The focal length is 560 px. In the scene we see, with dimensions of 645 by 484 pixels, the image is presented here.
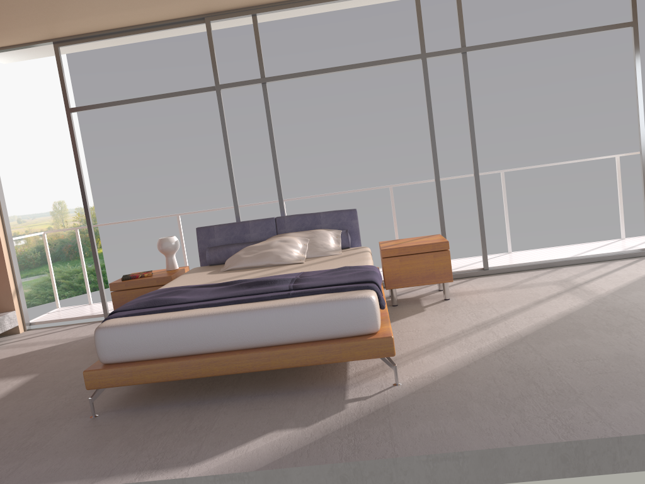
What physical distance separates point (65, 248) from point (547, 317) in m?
22.7

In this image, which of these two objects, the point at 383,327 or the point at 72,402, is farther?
the point at 72,402

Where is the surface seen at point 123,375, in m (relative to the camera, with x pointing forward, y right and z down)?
(3.51, -1.25, 0.84)

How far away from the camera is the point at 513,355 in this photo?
11.9 ft

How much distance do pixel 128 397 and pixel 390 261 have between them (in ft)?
8.36

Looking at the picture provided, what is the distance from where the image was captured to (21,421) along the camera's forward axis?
12.0 feet

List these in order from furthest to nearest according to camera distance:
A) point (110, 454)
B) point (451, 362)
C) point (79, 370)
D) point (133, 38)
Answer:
point (133, 38)
point (79, 370)
point (451, 362)
point (110, 454)

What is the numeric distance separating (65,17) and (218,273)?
2.94 meters

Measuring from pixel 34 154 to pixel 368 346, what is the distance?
2289 cm

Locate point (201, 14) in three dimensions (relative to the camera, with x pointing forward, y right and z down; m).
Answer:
(5.89, -1.27, -2.40)

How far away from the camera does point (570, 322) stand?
4.12 m

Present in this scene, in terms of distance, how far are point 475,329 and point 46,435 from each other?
119 inches

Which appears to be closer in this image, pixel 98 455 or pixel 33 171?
pixel 98 455

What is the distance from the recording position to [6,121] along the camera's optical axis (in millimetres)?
21774

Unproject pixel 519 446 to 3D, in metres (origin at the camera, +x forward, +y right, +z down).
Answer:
(2.52, 0.89, 0.92)

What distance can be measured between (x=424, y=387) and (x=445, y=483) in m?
0.78

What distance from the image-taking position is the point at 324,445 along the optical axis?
2.77 metres

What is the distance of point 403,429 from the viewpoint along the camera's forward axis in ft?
9.27

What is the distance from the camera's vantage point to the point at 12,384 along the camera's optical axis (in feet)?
14.7

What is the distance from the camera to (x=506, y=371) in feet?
11.1

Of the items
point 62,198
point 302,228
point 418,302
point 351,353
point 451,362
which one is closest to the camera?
point 351,353

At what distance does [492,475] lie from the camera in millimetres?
2545

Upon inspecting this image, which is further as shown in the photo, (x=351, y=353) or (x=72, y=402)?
(x=72, y=402)
